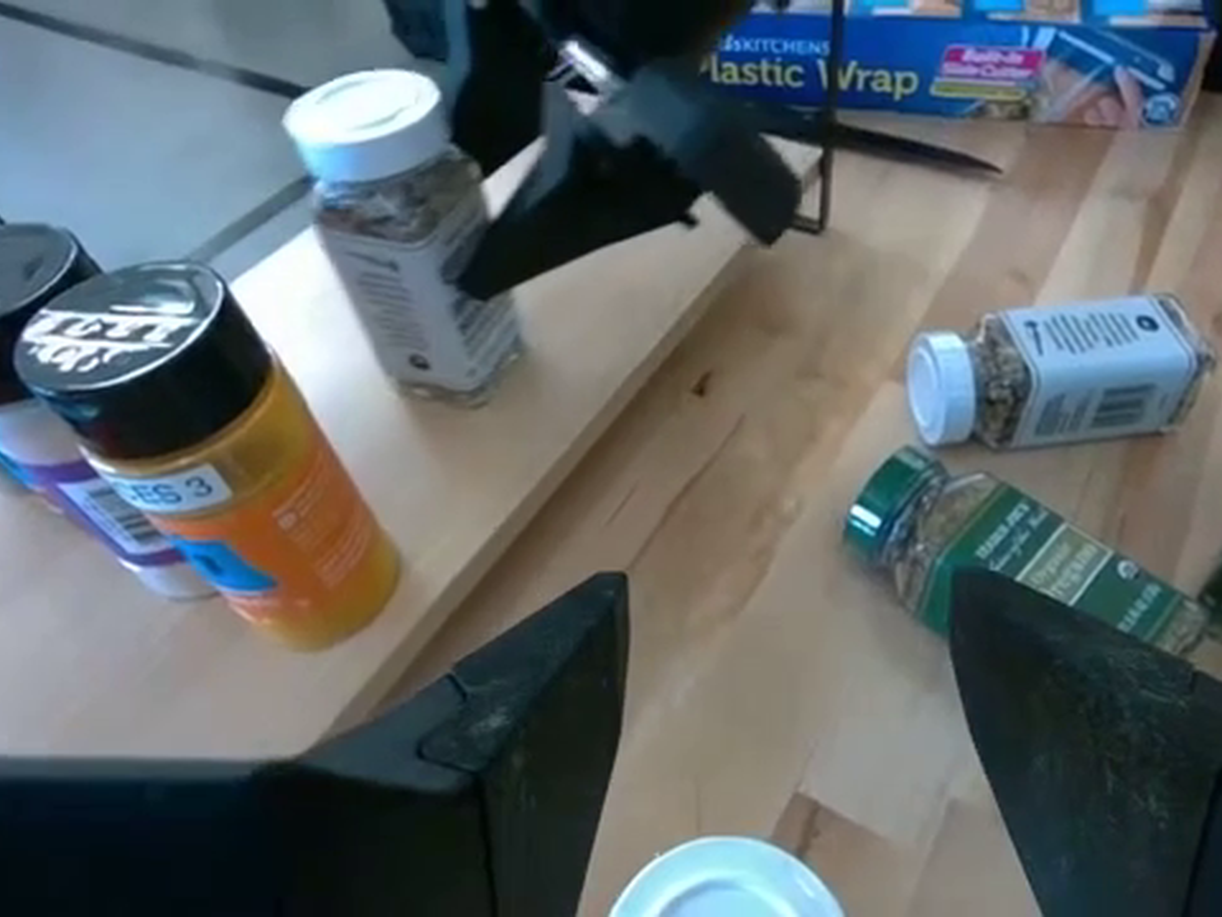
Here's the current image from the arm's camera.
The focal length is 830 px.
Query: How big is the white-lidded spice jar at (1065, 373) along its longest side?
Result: ~0.114 m.
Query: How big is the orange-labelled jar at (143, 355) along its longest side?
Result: ~0.116 m.
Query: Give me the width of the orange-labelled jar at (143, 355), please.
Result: ~0.043 m.
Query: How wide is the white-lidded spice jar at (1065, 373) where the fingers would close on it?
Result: ~0.054 m.
